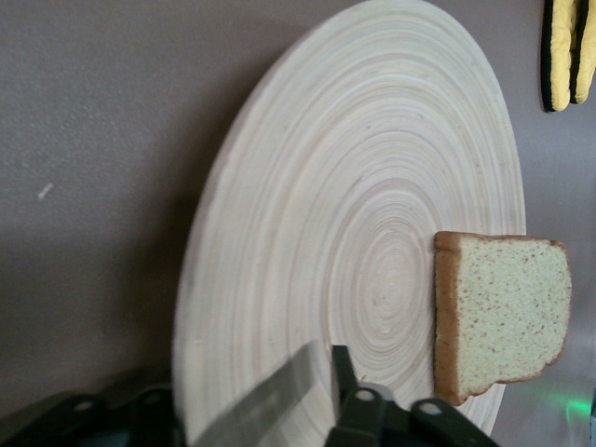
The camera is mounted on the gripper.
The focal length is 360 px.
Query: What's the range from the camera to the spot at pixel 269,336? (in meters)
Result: Maybe 0.143 m.
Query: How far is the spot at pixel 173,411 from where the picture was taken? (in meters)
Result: Depth: 0.106 m.
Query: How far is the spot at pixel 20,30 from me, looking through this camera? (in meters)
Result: Depth: 0.102 m.
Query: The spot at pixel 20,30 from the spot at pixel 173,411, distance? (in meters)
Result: Straight line: 0.118 m.
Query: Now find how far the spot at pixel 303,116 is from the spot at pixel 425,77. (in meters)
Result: Best guess: 0.104 m.
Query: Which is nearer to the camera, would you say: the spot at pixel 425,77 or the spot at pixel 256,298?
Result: Should be the spot at pixel 256,298.
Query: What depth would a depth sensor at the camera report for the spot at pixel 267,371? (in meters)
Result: I'd say 0.142 m.
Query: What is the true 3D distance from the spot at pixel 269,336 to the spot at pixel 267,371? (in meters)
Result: About 0.014 m.
